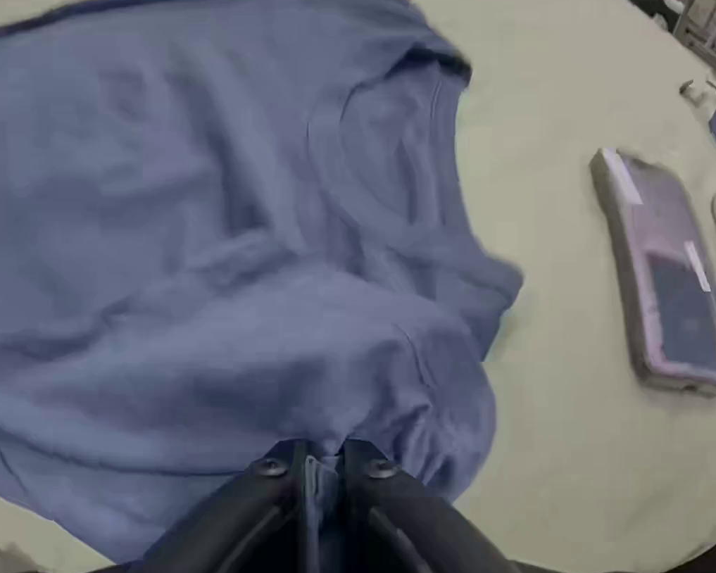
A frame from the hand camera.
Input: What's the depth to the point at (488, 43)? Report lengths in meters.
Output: 0.316 meters
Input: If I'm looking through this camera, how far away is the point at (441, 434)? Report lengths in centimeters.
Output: 12.2 centimeters
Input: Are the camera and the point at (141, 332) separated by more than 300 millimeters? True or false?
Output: False
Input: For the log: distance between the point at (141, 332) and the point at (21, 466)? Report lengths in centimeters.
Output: 7.1 centimeters
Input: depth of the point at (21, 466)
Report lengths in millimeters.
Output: 100 millimeters
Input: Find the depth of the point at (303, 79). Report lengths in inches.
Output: 9.5 inches
